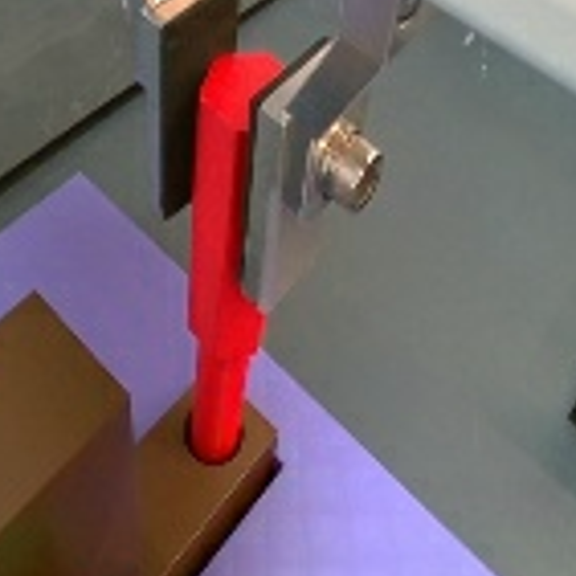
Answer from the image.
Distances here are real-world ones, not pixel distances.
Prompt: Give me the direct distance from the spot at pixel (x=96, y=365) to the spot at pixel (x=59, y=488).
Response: roughly 19 millimetres

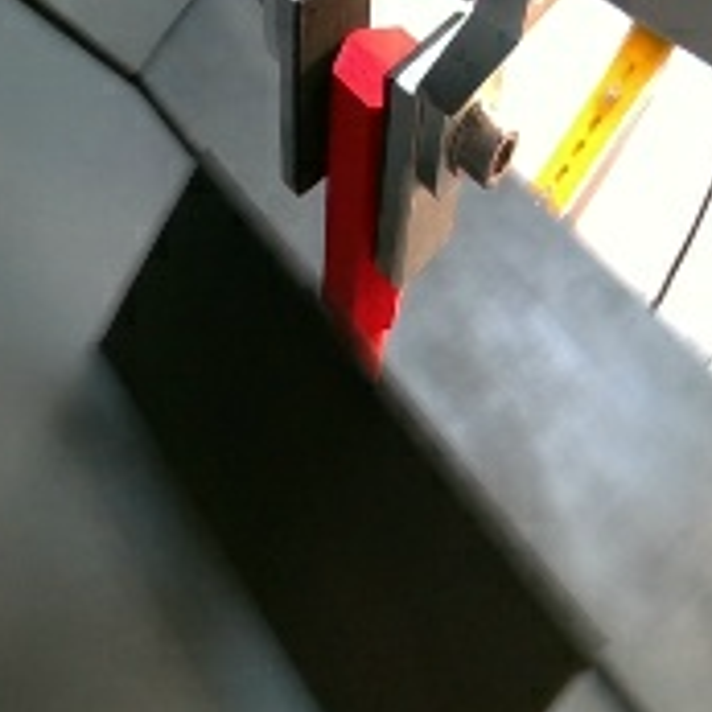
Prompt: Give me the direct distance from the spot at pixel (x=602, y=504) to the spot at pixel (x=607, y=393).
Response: roughly 62 millimetres

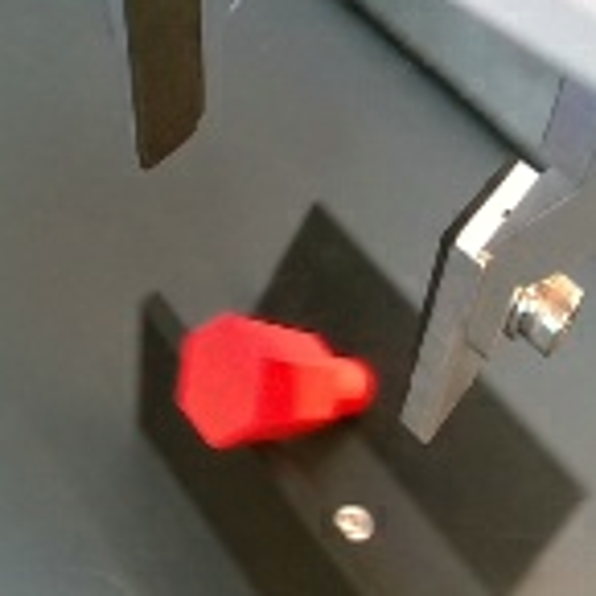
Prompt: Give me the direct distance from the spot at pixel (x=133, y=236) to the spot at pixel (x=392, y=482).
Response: roughly 129 millimetres

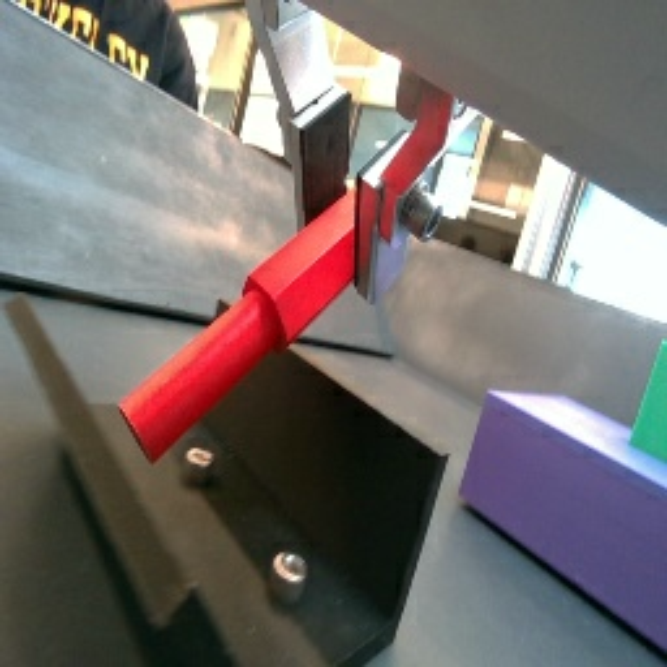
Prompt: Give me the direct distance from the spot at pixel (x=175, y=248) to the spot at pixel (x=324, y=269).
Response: roughly 268 millimetres

